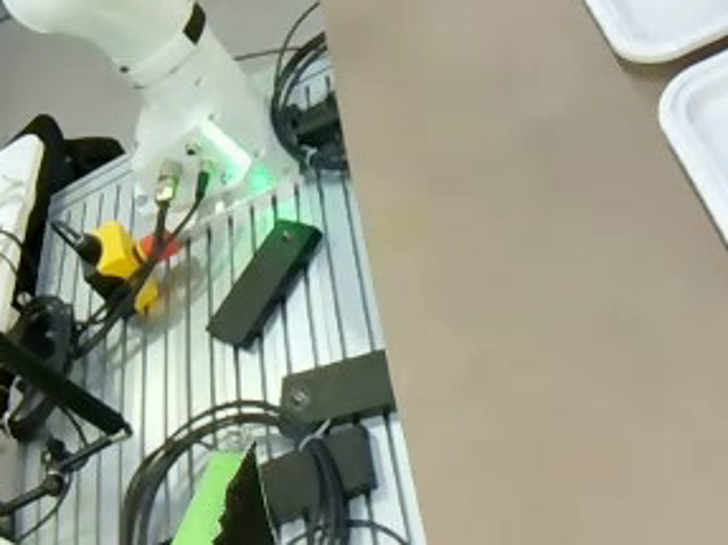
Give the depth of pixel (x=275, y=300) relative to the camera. 94.5 cm.
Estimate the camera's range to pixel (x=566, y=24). 75.9 cm.
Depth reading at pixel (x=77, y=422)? 97.6 cm.
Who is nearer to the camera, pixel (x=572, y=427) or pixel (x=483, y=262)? Pixel (x=572, y=427).
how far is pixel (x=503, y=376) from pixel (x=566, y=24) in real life 34.1 cm.
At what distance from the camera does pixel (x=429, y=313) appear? 64.7 cm.
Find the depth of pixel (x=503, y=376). 58.6 cm.
